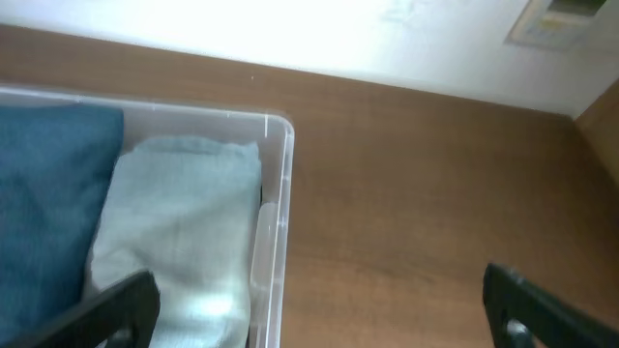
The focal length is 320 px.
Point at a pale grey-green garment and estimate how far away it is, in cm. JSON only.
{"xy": [177, 228], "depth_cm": 28.5}
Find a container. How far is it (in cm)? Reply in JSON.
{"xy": [153, 119], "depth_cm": 35.5}
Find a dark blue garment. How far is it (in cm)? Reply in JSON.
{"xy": [61, 140], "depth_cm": 29.4}
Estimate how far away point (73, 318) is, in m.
0.066
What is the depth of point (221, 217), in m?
0.301
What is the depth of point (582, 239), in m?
0.473
